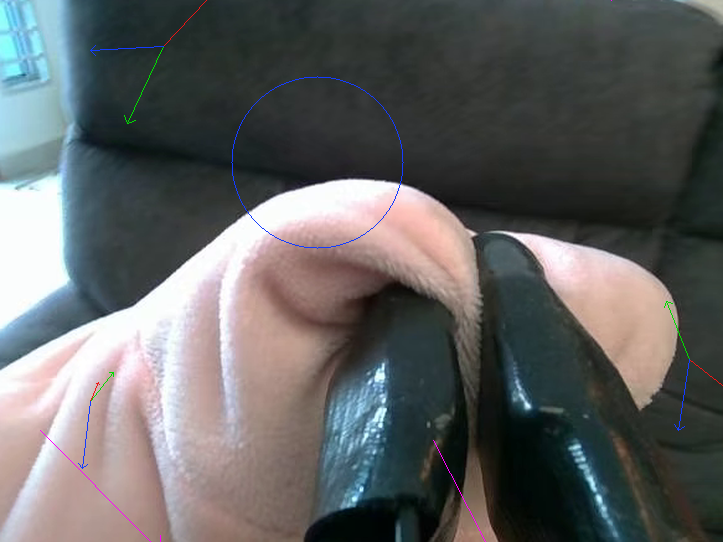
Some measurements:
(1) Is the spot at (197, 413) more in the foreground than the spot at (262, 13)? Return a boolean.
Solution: True
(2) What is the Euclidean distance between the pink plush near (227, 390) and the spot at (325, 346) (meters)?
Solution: Approx. 0.017m
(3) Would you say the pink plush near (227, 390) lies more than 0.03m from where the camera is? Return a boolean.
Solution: True
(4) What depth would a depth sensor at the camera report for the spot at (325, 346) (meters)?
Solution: Approx. 0.073m
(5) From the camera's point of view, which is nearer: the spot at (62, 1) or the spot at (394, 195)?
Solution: The spot at (394, 195)
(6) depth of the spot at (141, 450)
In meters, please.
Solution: Approx. 0.087m
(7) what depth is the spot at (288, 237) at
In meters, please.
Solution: Approx. 0.071m
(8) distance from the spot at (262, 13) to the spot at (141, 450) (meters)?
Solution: Approx. 0.461m
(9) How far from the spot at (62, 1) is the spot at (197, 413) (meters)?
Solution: Approx. 0.581m
